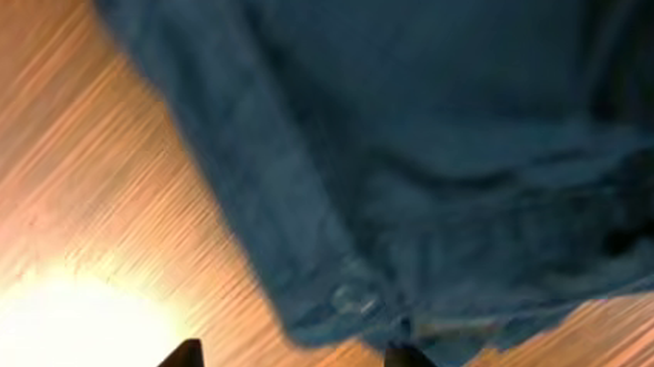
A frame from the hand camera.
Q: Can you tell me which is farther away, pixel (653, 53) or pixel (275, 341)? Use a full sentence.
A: Of pixel (653, 53) and pixel (275, 341), the one sitting further away is pixel (275, 341).
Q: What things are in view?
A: A piece of clothing lies on a flat surface, with two dark gripper tips at the bottom edge.
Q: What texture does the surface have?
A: It has a streaky, wood-like grain running diagonally.
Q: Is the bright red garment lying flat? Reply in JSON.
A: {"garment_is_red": false, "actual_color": "dark blue", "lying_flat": "no, it looks somewhat creased"}
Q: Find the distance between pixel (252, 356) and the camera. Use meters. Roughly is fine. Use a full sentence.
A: From where the picture was taken, pixel (252, 356) is about 0.25 meters away.
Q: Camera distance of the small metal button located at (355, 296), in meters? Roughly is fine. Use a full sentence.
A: Measured from the camera, the small metal button located at (355, 296) is 0.23 meters away.
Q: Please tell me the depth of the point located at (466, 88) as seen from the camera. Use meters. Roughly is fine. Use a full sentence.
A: From where the picture was taken, the point located at (466, 88) is about 0.22 meters away.
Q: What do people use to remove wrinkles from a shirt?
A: An iron or a steamer
